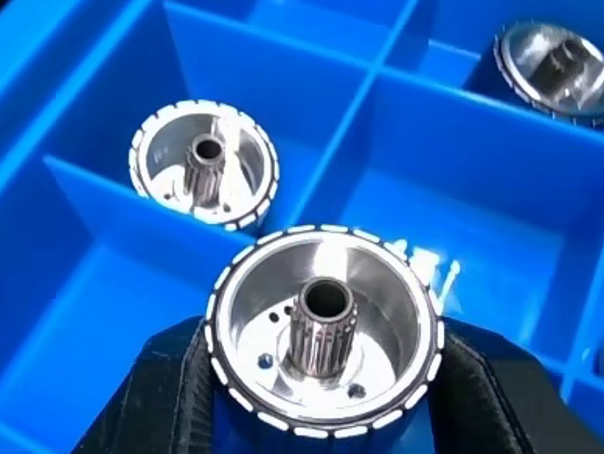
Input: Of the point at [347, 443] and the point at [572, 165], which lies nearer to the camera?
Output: Closer: the point at [347, 443]
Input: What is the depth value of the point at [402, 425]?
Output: It's roughly 8.8 centimetres from the lens.
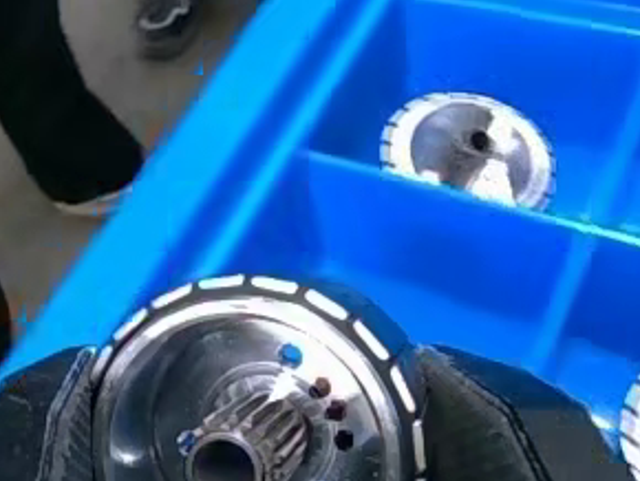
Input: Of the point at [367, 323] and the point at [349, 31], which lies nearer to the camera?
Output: Closer: the point at [367, 323]
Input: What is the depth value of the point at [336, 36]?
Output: It's roughly 18.1 centimetres from the lens.
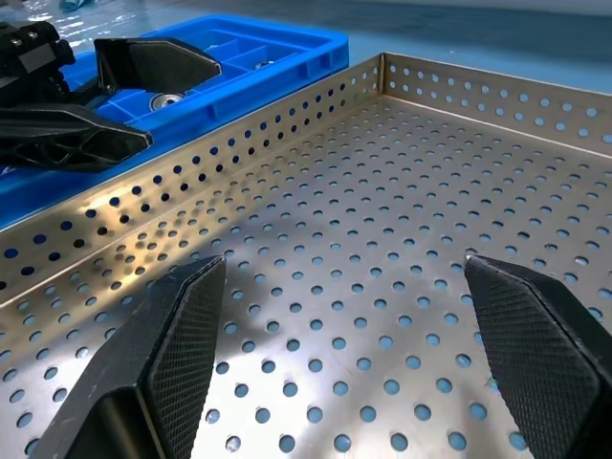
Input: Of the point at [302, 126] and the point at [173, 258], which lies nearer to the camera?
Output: Closer: the point at [173, 258]
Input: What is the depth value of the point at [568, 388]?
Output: It's roughly 6.3 centimetres from the lens.
